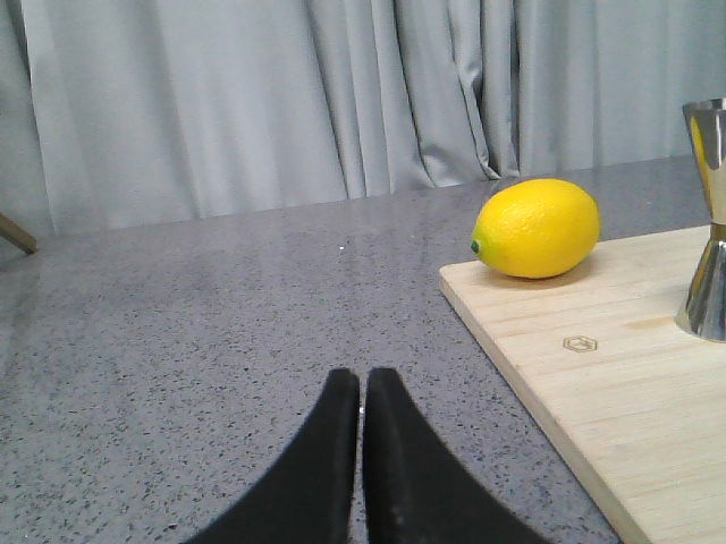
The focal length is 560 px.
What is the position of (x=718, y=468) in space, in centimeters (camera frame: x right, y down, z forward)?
(12.8, 7.9, 20.4)

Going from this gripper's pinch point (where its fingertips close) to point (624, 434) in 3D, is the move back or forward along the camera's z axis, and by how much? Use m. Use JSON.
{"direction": "forward", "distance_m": 0.110}

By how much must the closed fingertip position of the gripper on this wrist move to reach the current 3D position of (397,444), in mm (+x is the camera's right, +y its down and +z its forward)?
(5, -4, -33)

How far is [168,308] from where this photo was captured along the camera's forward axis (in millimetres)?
454

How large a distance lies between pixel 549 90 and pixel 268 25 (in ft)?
1.192

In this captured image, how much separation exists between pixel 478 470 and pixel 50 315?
0.386m

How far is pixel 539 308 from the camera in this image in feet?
1.115

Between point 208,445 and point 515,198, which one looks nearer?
point 208,445

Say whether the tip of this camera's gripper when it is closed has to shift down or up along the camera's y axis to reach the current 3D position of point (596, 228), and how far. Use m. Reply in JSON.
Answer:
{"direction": "up", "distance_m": 0.047}

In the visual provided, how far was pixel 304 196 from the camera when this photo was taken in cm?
73.7

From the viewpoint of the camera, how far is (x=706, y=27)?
716 millimetres

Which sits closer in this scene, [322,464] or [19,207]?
[322,464]

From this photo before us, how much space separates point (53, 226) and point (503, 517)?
0.766 metres

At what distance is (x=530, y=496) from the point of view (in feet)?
0.736

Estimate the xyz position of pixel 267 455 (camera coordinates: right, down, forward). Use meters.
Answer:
(-0.046, 0.098, 0.268)

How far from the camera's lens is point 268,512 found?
0.217ft

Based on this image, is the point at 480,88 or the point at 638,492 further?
the point at 480,88

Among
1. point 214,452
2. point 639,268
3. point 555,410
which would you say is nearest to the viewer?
point 555,410

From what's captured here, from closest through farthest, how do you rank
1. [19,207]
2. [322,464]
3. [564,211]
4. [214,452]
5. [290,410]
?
1. [322,464]
2. [214,452]
3. [290,410]
4. [564,211]
5. [19,207]

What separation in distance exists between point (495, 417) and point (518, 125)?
1.780ft

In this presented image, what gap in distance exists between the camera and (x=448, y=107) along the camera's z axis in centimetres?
70.7

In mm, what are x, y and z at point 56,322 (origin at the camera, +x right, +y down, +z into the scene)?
(-248, 59, 454)

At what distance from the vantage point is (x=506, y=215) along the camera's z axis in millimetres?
354

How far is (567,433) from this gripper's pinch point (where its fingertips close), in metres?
0.149

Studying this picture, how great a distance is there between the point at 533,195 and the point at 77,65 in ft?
1.822

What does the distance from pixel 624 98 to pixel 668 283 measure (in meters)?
0.496

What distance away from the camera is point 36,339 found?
0.427 meters
